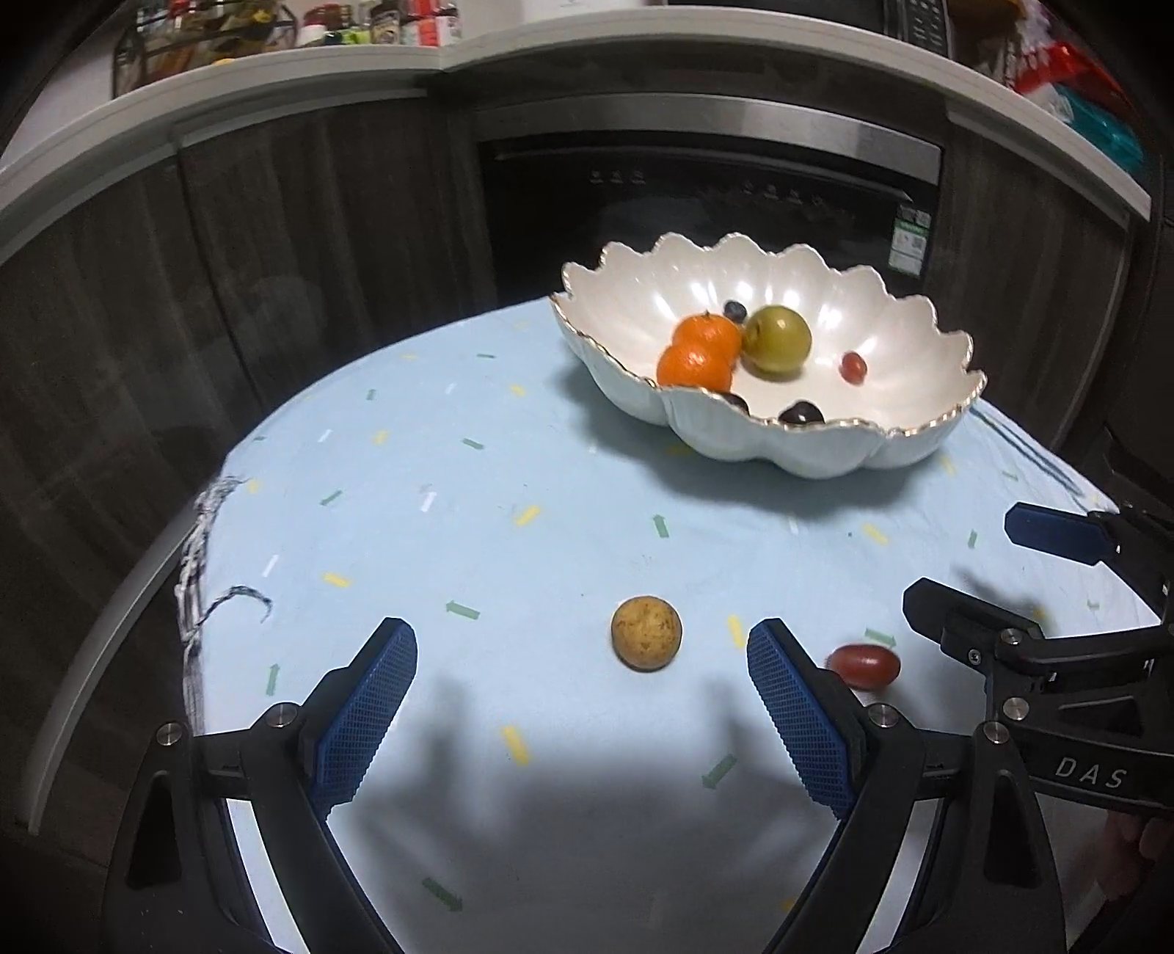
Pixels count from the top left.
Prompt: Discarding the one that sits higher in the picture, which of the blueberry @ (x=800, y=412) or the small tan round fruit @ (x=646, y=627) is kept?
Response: the small tan round fruit

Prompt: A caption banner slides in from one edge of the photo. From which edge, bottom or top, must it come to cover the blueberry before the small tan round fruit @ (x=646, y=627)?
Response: top

